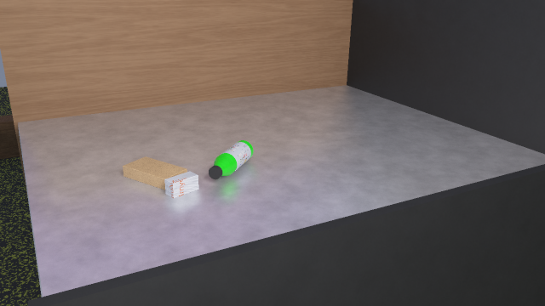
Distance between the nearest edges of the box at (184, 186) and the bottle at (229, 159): 4 cm
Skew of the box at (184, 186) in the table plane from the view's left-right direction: 45°
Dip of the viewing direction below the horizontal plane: 21°
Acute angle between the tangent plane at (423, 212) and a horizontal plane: 90°
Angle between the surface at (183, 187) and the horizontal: 90°
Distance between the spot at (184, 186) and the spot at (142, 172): 12 cm
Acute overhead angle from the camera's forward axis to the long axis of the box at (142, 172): 58°
